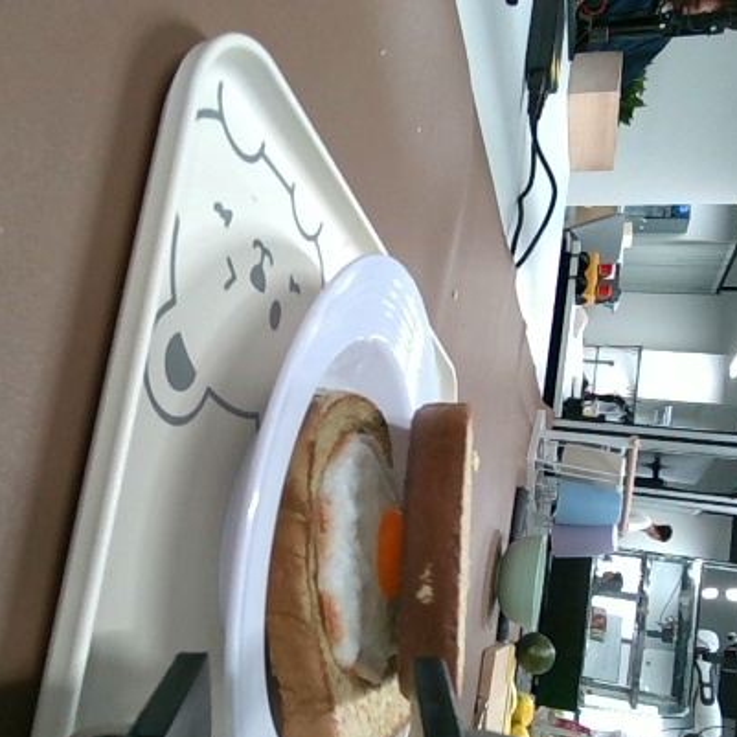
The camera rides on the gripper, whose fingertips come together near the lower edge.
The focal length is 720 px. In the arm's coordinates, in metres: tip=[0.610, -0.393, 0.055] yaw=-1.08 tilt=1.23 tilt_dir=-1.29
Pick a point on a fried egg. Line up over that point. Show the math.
Fried egg: at (357, 552)
Where the gripper would land: (99, 671)
Offset right in the image ≈ 0.083 m
Offset up in the image ≈ 0.003 m
Image right, in the arm's axes = (cos(yaw), sin(yaw)) = (cos(-1.08), sin(-1.08)) = (0.471, -0.882)
Image up, in the arm's axes = (-sin(yaw), cos(yaw)) = (0.882, 0.471)
Move = offset right × image right + offset up × image up = 0.083 × (0.471, -0.882) + 0.003 × (0.882, 0.471) = (0.042, -0.072) m
Goal = tip + move = (0.610, -0.393) + (0.042, -0.072) = (0.652, -0.465) m
Length of the move = √(0.042² + (-0.072)²) = 0.083 m
Lined up before moving (within 0.02 m)? 0.083 ≥ 0.02, so no
